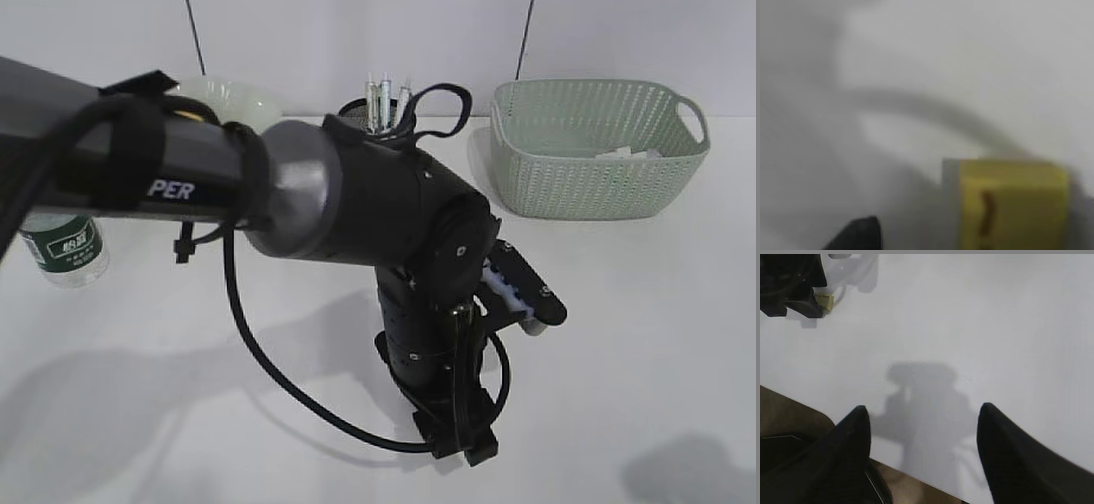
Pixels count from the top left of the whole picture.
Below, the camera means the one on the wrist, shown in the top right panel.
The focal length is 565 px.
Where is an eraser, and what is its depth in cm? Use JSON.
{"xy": [1009, 239], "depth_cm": 11.1}
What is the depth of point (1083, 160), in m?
0.118
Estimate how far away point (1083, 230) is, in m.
0.121
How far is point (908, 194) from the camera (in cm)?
11.9
